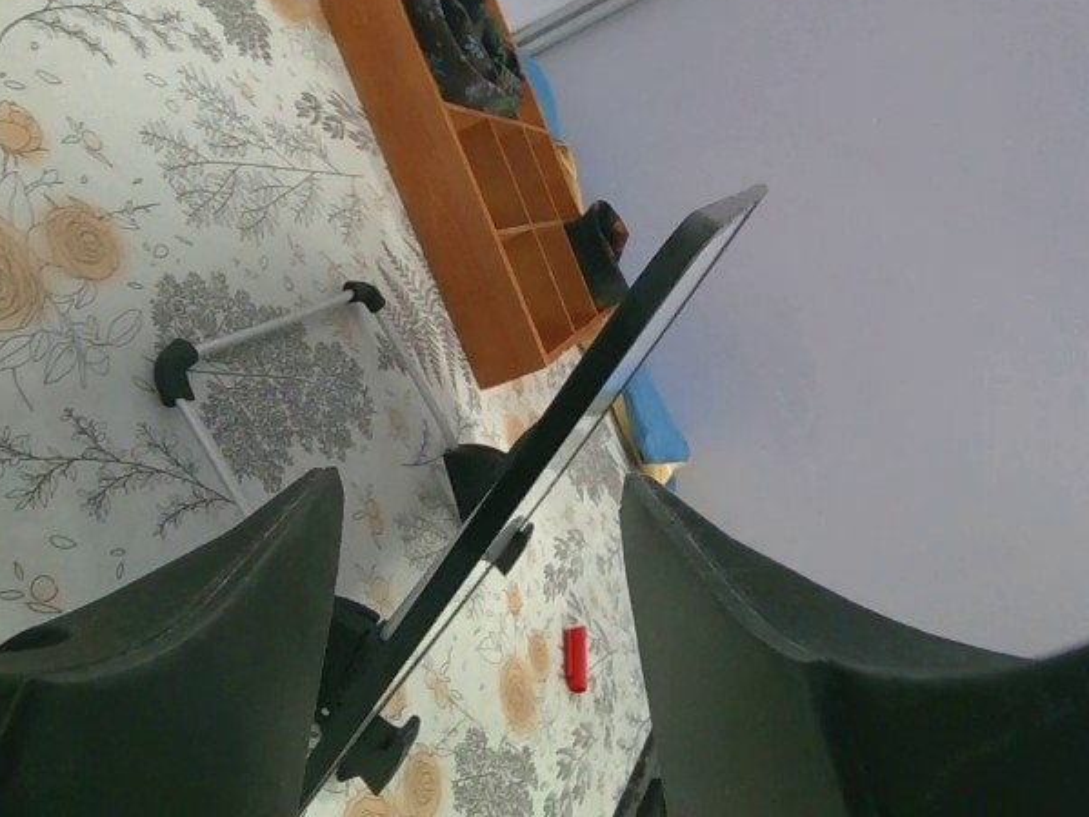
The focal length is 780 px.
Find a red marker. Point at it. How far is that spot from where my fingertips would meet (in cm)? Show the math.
Where the fingertips would meet: pixel (484, 487), depth ≈ 14.9 cm
Red marker: pixel (575, 635), depth ≈ 49.7 cm
Ahead = object depth - fingertip depth = 49.7 - 14.9 = 34.8 cm
Right of the fingertips ≈ 5.3 cm
Down from the fingertips ≈ 13.8 cm
Total distance = √(ahead² + right² + down²) = √(34.8² + 5.3² + 13.8²) = 37.8 cm
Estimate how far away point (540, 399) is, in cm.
59.9
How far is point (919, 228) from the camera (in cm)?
82.6
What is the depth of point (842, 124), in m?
0.845
